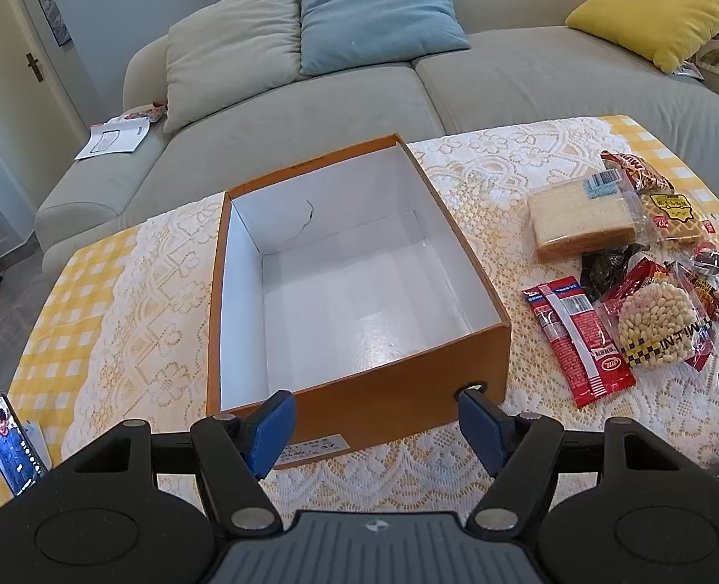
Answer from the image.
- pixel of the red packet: (579, 340)
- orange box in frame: Y
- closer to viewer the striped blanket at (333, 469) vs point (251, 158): Not found
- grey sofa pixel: (540, 79)
